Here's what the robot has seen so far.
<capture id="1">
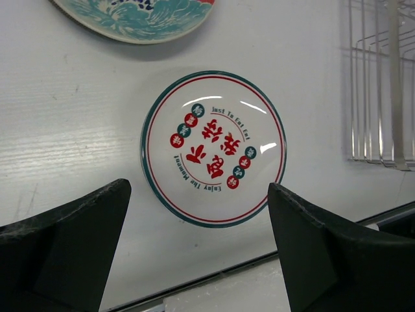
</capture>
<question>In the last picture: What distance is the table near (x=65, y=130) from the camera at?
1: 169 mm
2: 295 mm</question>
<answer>2</answer>
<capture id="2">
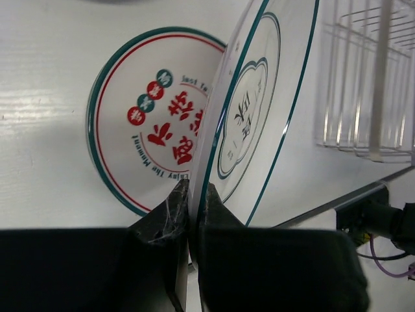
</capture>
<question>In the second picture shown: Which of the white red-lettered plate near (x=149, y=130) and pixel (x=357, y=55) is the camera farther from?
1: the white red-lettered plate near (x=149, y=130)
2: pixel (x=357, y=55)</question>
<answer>2</answer>
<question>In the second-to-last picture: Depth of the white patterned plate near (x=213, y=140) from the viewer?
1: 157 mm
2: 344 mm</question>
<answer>2</answer>
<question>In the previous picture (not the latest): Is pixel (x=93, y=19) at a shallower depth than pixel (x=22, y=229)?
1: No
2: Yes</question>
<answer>1</answer>
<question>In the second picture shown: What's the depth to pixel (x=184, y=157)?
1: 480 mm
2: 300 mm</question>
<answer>2</answer>
